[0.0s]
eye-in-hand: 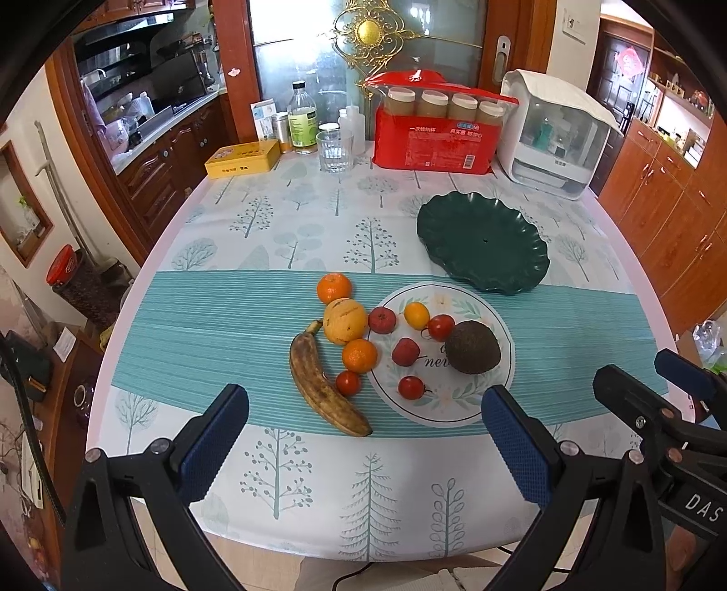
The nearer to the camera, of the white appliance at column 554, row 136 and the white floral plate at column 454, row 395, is the white floral plate.
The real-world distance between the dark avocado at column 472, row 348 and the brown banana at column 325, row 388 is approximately 16.4 cm.
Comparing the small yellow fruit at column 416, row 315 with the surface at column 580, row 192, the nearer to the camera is the small yellow fruit at column 416, row 315.
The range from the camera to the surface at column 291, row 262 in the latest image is 41.8 cm.
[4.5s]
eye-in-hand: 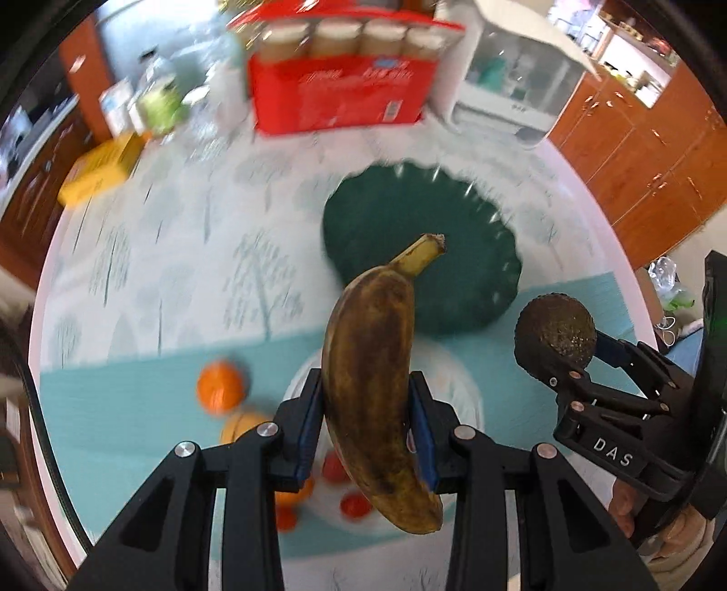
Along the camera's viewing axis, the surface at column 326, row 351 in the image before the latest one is 33.7 cm out.
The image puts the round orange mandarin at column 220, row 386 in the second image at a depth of 20.8 cm.
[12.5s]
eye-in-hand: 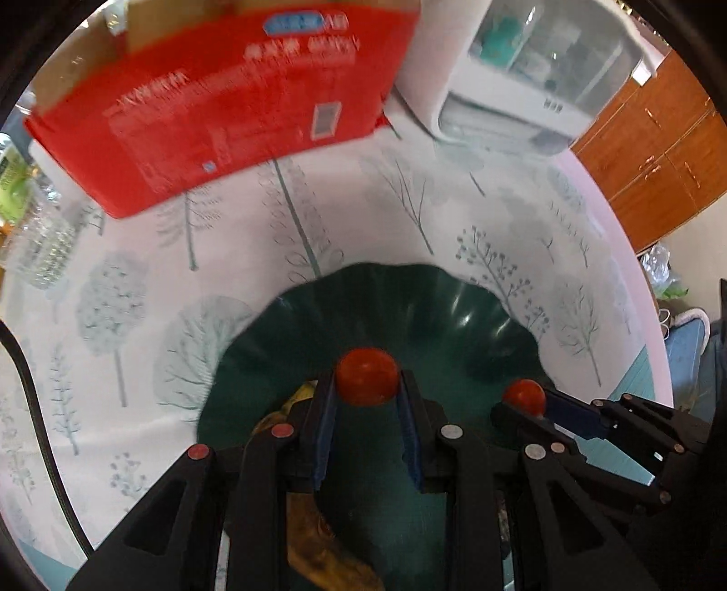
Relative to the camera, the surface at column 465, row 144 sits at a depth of 26.4 cm.
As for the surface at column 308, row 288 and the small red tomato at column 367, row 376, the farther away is the surface at column 308, row 288.
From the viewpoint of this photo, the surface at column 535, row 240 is 24.0 cm away.
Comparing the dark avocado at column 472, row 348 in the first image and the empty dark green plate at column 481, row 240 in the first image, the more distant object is the empty dark green plate.
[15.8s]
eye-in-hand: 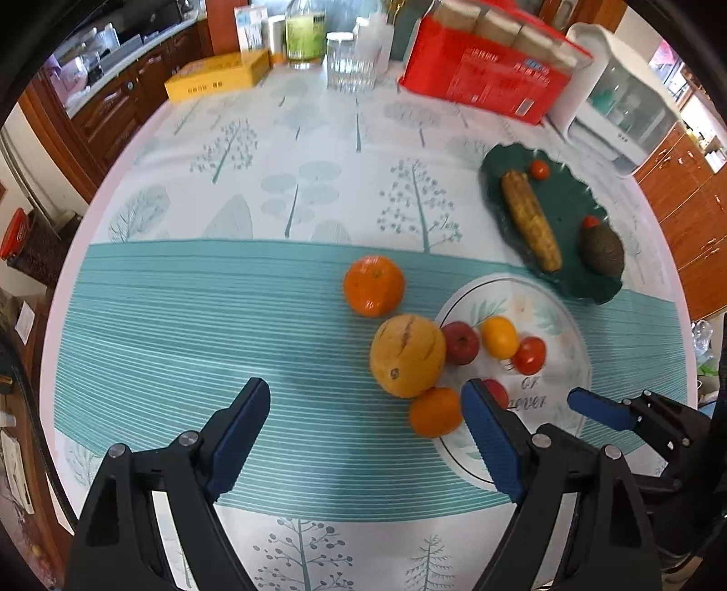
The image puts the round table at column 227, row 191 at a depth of 25.0 cm.
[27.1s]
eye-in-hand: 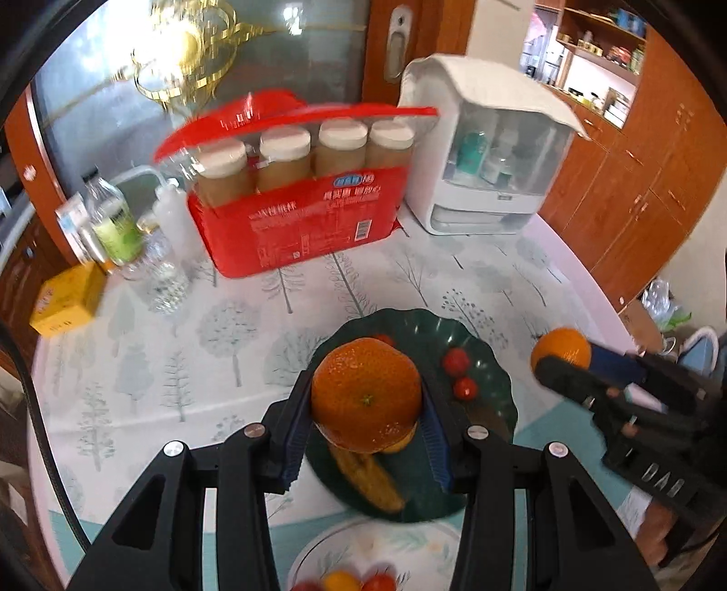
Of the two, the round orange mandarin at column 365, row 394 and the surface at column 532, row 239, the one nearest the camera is the round orange mandarin at column 365, row 394.
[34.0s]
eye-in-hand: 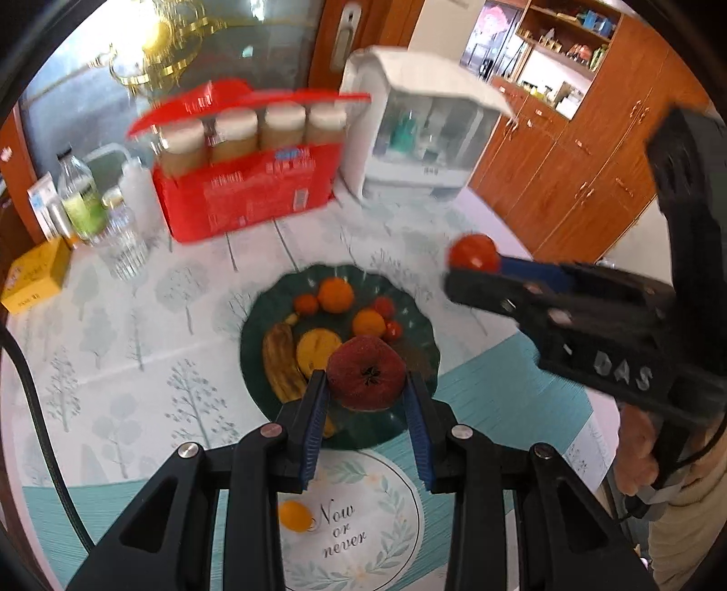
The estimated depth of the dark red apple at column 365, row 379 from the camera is 11.0 cm.
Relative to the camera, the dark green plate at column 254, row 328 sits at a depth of 30.8 cm.
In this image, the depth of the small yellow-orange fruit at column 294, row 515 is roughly 20.9 cm.
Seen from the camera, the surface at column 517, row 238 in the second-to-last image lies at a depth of 48.5 cm.
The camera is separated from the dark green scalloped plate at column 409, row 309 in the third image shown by 17.4 cm.
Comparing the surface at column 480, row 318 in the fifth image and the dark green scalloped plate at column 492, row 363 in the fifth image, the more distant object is the surface at column 480, row 318 in the fifth image.
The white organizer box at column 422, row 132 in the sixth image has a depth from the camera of 40.6 cm.
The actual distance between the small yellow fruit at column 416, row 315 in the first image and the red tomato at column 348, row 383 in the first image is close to 11.6 cm.
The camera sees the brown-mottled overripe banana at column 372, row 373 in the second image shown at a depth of 9.6 cm.
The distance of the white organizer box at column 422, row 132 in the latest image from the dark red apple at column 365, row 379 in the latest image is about 45.6 cm.
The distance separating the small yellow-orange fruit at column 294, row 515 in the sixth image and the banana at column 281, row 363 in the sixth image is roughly 15.8 cm.
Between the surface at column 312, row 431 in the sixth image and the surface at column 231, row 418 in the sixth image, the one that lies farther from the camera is the surface at column 231, row 418 in the sixth image.
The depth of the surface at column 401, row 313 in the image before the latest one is 33.0 cm.
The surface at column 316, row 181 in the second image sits 34.0 cm from the camera.
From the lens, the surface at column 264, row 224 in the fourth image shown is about 24.0 cm away.
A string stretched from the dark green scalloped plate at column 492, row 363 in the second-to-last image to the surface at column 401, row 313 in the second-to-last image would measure 12.7 cm.
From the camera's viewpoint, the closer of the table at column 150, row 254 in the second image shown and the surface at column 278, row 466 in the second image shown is the surface at column 278, row 466 in the second image shown.
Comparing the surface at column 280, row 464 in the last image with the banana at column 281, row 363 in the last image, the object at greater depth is the banana at column 281, row 363 in the last image.
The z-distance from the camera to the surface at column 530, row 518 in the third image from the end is 4.2 cm.
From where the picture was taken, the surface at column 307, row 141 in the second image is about 37.1 cm away.
